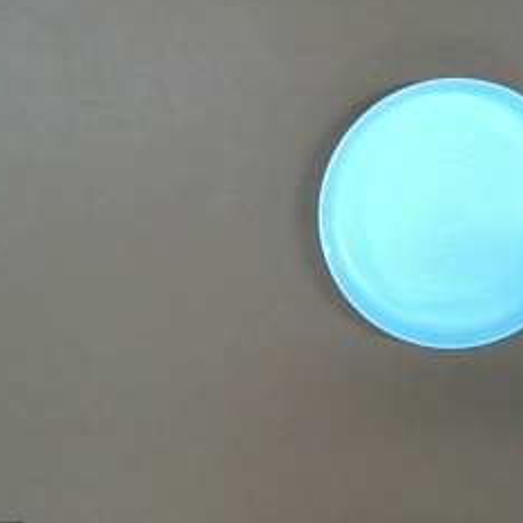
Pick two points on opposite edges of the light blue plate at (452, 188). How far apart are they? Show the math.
Real size ≈ 18.6 cm
Edge pixels: (454, 79), (454, 347)
Size in pixels = 347 − 79 = 268 px
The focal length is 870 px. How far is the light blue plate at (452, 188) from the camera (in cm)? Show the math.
Depth = focal length × real size / size in pixels = 870 × 18.6 / 268 = 60.4 cm
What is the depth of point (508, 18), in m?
0.600
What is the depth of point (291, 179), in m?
0.608
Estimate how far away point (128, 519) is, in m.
0.633
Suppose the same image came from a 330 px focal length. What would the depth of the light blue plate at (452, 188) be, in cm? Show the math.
Depth = focal length × real size / size in pixels = 330 × 18.6 / 268 = 22.9 cm
